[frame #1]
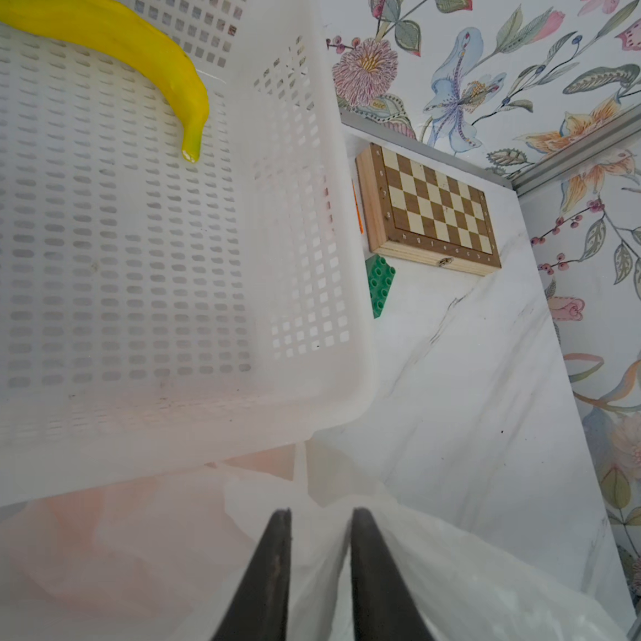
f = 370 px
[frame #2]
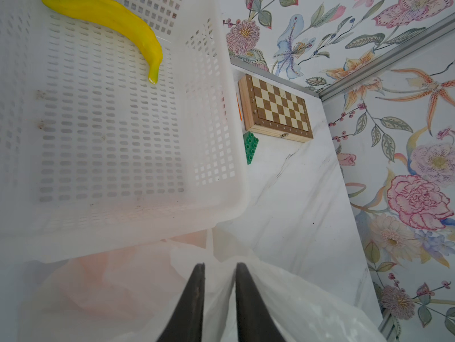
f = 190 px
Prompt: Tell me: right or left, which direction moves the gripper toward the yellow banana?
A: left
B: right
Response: A

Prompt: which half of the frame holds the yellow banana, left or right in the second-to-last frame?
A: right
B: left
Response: B

